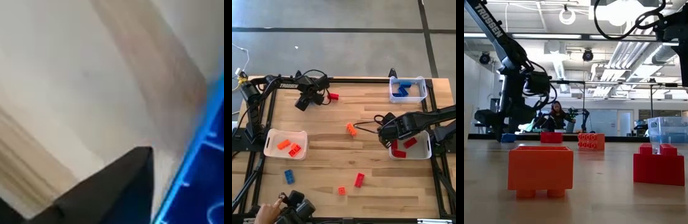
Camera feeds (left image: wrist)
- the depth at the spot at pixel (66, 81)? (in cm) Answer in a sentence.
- The spot at pixel (66, 81) sits about 10.8 cm away.
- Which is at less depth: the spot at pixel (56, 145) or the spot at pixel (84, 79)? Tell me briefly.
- Closer: the spot at pixel (84, 79)
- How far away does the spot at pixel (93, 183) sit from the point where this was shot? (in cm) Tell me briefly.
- Close to 8.7 cm.
